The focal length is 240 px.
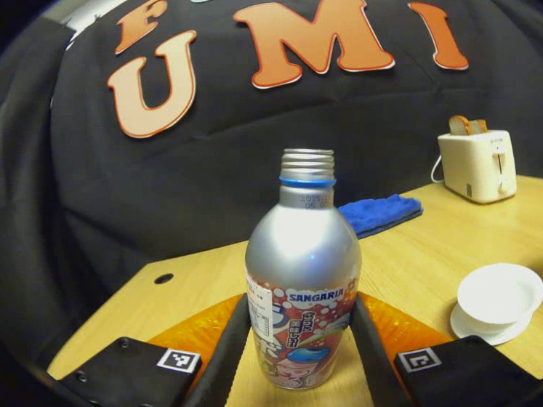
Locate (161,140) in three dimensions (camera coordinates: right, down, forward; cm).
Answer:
(-27.7, -17.5, 51.6)

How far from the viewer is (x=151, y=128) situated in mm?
508

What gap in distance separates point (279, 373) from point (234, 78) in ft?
1.919

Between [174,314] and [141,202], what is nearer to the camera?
[174,314]

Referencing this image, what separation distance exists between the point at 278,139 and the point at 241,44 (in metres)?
0.294

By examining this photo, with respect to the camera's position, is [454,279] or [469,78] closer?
[454,279]

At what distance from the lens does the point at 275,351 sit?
0.362 ft

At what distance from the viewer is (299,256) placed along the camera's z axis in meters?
0.096

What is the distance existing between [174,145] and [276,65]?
1.063 feet

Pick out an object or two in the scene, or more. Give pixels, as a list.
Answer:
- water bottle (302, 278)

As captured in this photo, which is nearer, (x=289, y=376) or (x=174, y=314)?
(x=289, y=376)

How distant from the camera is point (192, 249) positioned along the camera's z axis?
61.6cm

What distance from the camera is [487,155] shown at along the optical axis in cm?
31.2

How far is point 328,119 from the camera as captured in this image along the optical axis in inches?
19.68

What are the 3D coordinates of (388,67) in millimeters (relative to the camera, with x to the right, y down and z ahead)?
(292, -404, 447)

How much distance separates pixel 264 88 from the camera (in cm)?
47.1

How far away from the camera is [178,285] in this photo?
17.95 inches

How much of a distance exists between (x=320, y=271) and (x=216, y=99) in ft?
1.698
